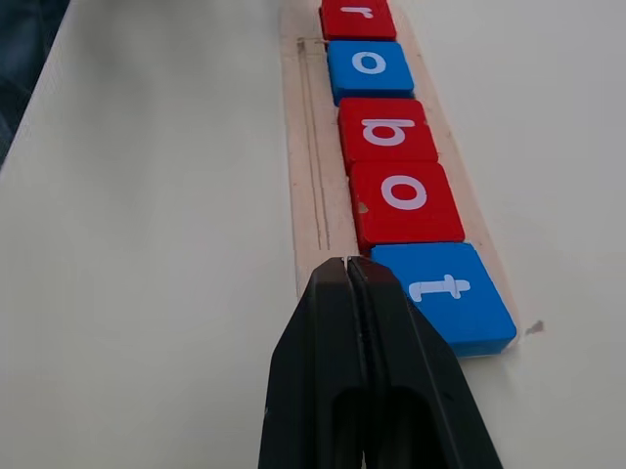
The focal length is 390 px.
1. Pick the farther one: the point at (467, 290) or the long pale-wood grooved tray @ (310, 187). Use a full sentence.
Of the two, the point at (467, 290) and the long pale-wood grooved tray @ (310, 187), the farther is the long pale-wood grooved tray @ (310, 187).
2. Find the depth of the point at (445, 384). Use a full sentence.
Measured from the camera, the point at (445, 384) is 6.0 centimeters away.
3. The point at (424, 193) — depth? Use a full sentence.
Measured from the camera, the point at (424, 193) is 12.2 centimeters away.
4. What's the depth of the point at (186, 239) in this frame? Use a full sentence.
The distance from the camera to the point at (186, 239) is 12.5 centimeters.
5. please estimate depth for the point at (100, 115)
Use a full sentence.
The point at (100, 115) lies at roughly 15.0 centimeters from the camera.
